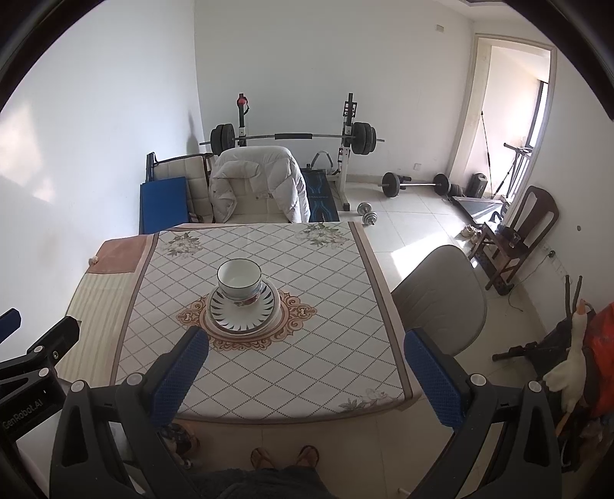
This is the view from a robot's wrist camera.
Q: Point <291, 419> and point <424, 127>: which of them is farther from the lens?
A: point <424, 127>
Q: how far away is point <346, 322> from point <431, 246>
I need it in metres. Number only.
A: 1.713
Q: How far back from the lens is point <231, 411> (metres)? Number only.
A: 0.452
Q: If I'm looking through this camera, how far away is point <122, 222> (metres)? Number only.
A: 1.000
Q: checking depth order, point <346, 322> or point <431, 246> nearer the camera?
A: point <346, 322>
